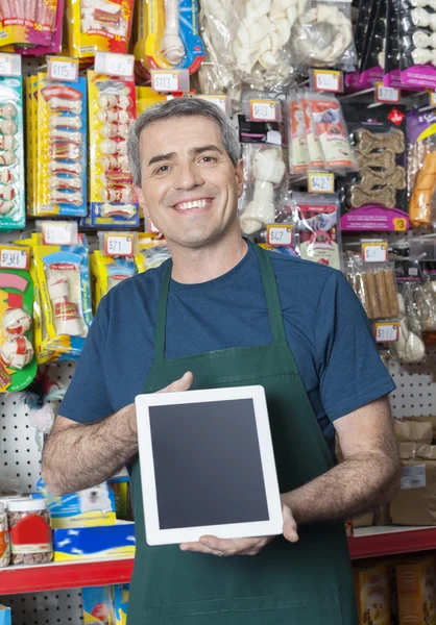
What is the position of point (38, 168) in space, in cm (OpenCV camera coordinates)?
(-58, -47, 290)

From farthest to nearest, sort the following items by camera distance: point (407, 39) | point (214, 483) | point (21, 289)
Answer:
point (407, 39) → point (21, 289) → point (214, 483)

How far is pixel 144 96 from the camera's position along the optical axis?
3.09 metres

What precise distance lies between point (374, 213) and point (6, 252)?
1391 mm

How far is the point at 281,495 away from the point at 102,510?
1336 mm

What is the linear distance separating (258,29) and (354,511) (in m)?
2.04

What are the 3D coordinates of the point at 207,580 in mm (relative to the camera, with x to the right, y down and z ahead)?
(-20, 501, 1681)

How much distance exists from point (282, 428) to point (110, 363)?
1.24 feet

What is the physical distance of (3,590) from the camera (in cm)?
246

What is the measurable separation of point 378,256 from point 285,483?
1760 mm

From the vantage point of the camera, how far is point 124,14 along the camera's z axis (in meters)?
3.04

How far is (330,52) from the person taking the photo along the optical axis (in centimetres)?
323

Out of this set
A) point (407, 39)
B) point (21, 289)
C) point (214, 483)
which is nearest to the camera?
point (214, 483)

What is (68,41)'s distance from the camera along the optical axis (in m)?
3.04

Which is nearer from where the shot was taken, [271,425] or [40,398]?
[271,425]

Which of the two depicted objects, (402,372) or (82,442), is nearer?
(82,442)

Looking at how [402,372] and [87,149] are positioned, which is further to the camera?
[402,372]

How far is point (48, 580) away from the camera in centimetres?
251

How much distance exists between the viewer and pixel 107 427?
1.69 metres

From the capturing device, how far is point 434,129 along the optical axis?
3.47 meters

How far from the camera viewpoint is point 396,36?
3.38 metres

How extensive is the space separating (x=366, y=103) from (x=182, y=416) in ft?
7.50

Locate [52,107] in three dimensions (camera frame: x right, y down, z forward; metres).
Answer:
(-0.53, -0.66, 2.91)
